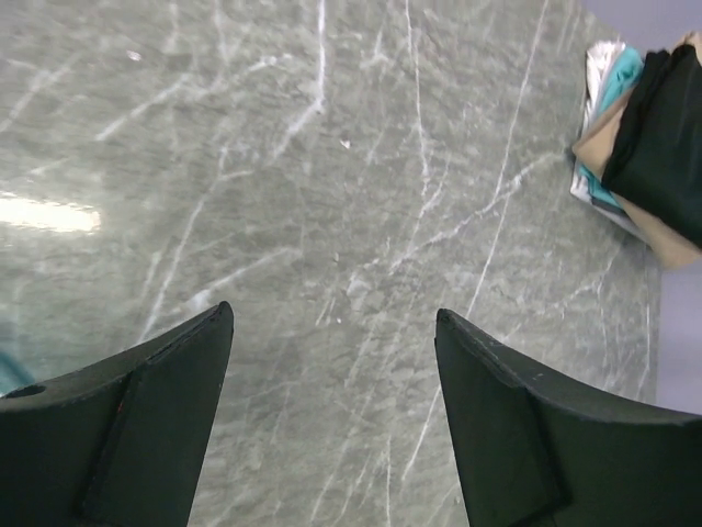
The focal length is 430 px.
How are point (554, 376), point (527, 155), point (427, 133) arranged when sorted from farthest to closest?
point (527, 155) → point (427, 133) → point (554, 376)

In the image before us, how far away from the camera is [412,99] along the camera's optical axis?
427 mm

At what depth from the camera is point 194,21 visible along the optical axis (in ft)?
1.053

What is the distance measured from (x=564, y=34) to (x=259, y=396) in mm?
580

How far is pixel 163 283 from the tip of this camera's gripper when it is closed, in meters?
0.204

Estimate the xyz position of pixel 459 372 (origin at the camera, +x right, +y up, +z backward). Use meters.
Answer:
(0.030, -0.030, -0.119)

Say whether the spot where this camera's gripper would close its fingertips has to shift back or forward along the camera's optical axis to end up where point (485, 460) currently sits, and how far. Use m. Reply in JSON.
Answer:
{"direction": "back", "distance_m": 0.054}

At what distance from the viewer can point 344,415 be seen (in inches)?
15.10

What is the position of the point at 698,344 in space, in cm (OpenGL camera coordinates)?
(53.3, -11.9, -64.9)

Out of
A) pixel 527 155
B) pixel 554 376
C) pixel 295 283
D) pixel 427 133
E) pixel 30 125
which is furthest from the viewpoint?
pixel 527 155

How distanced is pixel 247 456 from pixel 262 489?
0.032m

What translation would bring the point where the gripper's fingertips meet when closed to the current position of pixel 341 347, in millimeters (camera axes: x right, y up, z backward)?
(-1, -54, -233)

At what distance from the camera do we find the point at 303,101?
0.366 m

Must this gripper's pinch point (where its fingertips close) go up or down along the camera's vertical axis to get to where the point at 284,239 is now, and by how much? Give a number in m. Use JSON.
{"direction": "up", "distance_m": 0.040}

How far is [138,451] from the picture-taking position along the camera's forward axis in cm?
8.6

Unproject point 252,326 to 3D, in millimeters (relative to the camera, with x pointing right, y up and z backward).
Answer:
(-77, -48, -342)

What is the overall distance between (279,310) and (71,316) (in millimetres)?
145

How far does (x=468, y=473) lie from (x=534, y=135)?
505 mm

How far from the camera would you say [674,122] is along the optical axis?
1.575 feet

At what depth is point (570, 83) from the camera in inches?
22.14

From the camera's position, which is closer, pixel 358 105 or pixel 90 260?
pixel 90 260

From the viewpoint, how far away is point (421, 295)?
1.409 feet

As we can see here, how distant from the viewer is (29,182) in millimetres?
269

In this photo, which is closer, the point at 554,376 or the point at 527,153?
the point at 554,376

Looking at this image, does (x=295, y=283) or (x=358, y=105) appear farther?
(x=358, y=105)

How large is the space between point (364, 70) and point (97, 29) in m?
0.217

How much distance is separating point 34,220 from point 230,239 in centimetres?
12.6
